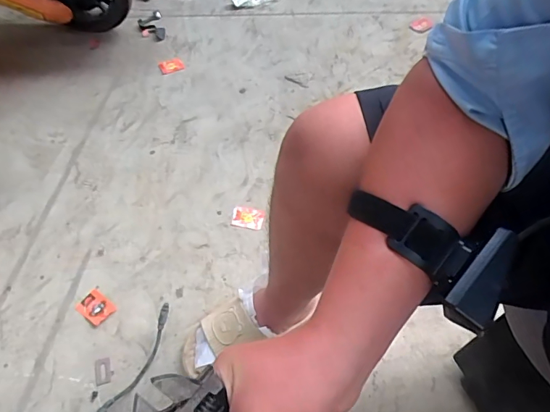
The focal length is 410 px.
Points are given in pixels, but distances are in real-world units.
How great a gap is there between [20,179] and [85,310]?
0.386 meters

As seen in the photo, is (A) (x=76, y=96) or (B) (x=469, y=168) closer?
(B) (x=469, y=168)

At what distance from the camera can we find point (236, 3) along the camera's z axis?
1400mm

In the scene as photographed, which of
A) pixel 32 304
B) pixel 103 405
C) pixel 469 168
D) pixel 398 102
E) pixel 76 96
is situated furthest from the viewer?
pixel 76 96

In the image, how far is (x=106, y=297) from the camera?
83.4 cm

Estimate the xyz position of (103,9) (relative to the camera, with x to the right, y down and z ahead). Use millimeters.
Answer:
(-492, -565, 1190)

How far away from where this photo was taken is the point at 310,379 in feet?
0.868

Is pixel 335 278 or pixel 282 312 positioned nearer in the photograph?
pixel 335 278

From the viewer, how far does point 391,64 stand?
1242 millimetres

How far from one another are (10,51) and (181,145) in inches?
24.95

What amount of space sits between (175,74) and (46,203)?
1.641ft

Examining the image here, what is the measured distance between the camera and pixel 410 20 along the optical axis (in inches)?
53.81

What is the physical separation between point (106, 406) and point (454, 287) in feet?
2.141

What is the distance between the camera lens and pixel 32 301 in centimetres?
82.7

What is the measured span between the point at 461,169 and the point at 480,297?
0.282ft

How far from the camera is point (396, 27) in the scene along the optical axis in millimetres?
1348

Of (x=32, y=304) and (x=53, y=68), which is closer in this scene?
(x=32, y=304)

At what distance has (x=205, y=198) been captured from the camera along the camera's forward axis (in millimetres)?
957

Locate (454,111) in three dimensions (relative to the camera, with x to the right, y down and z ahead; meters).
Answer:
(0.122, -0.064, 0.280)

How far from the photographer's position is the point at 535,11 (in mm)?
237

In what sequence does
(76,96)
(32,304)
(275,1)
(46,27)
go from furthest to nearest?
(275,1)
(46,27)
(76,96)
(32,304)

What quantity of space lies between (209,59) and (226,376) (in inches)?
43.24

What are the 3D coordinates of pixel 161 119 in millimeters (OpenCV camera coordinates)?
(-305, -231, 1108)
